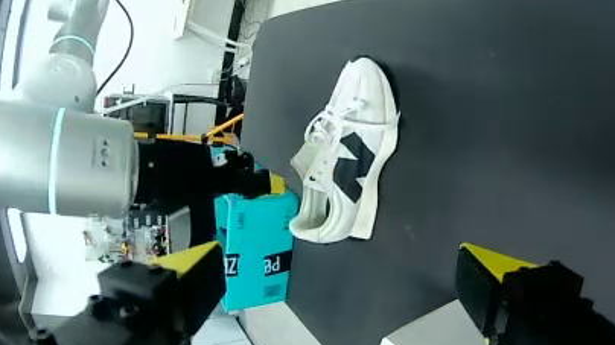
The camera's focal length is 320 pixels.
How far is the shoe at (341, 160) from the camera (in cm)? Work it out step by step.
Real size ~ 28.3 cm
Edge pixels: (319, 242), (370, 60)
Size in the image = sqrt((370 - 319)**2 + (242 - 60)**2) = 189 px
Distance = focal length * real size / size in the image = 320 * 28.3 / 189 = 47.9 cm
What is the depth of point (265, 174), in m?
0.363
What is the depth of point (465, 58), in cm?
37.7
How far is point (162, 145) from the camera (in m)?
0.274
